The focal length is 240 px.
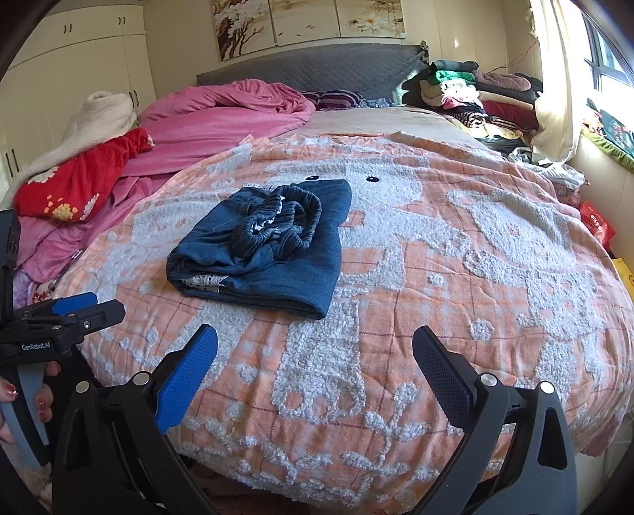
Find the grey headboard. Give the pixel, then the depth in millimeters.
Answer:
[317,71], 1624 millimeters

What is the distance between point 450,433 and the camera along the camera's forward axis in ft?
0.398

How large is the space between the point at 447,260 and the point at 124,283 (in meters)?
0.438

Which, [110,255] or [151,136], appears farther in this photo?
[151,136]

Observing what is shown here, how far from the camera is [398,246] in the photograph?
0.263 m

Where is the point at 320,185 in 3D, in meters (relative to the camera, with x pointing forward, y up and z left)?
(0.351, 0.111, -0.009)

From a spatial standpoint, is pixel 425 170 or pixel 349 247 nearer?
pixel 349 247

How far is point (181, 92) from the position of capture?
633mm

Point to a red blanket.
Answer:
(79, 178)

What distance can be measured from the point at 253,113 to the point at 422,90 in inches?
61.55

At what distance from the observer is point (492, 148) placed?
1.189 m

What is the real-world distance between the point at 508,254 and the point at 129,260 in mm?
569

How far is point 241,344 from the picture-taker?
0.206 m

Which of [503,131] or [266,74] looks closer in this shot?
[503,131]

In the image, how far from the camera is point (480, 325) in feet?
0.568

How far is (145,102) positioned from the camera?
1853 mm

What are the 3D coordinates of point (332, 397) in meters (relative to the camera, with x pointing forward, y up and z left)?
(0.162, -0.103, -0.014)

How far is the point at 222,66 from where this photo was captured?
174.9 cm

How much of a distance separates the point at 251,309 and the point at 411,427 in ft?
0.587
